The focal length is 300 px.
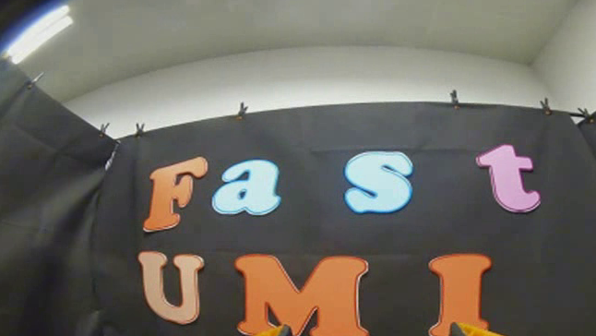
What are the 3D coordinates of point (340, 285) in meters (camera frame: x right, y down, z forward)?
(0.095, 0.257, 0.601)

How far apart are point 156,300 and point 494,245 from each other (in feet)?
3.131

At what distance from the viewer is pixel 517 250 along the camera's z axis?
1.654 ft

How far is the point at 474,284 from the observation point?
514 mm

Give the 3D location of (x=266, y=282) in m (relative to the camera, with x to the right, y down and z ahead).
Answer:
(-0.076, 0.267, 0.648)

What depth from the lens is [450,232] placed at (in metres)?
0.579

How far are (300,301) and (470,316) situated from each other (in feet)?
1.356

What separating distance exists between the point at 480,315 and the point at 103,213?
1.227 metres

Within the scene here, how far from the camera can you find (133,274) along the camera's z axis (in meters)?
0.774

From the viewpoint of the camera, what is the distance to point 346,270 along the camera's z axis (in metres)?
0.611

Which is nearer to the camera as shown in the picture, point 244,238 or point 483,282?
point 483,282

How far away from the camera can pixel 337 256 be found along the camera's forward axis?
0.630 metres

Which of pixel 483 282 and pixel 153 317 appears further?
pixel 153 317

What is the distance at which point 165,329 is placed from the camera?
26.67 inches

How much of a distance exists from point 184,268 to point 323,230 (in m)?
0.404

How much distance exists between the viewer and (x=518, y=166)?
0.578 metres

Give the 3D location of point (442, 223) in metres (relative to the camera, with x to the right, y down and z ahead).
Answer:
(0.332, 0.114, 0.592)

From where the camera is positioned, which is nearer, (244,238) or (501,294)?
(501,294)

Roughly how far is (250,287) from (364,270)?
27.5 cm

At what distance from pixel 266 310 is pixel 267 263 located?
11.4 cm

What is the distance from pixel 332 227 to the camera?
0.659 meters
